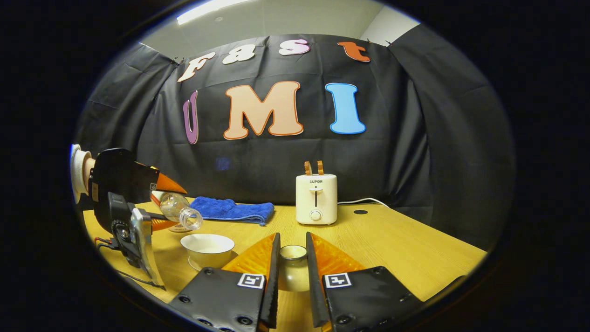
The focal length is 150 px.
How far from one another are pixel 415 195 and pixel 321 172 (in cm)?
49.4

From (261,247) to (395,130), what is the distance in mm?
747

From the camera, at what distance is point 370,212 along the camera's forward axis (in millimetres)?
506

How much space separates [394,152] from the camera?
59.0cm

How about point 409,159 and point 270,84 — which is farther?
point 270,84

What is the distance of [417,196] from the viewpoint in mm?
517

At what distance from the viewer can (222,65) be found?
681 millimetres

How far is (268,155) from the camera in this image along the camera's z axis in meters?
0.68

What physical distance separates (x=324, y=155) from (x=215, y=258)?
601 millimetres

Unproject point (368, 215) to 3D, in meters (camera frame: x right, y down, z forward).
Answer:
(0.272, 0.205, 0.475)

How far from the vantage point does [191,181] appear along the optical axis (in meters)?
0.72

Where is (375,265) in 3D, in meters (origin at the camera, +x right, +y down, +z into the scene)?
(0.144, 0.198, 0.181)

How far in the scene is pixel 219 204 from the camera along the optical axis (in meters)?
0.54

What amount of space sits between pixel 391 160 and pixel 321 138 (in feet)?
1.16

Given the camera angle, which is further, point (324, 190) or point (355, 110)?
point (355, 110)

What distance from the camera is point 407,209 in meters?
0.54
